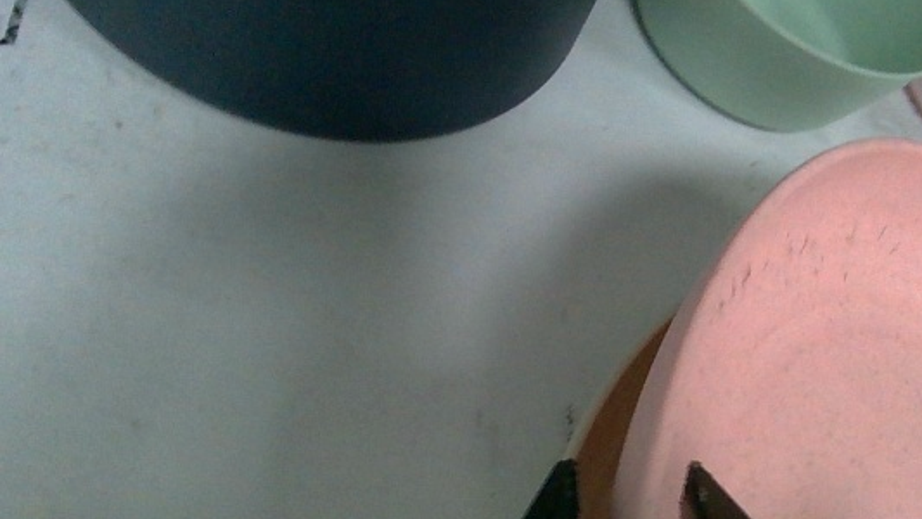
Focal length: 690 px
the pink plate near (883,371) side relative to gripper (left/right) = right
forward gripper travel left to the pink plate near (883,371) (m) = 0.07
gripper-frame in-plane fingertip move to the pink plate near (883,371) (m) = right 0.08, down 0.03
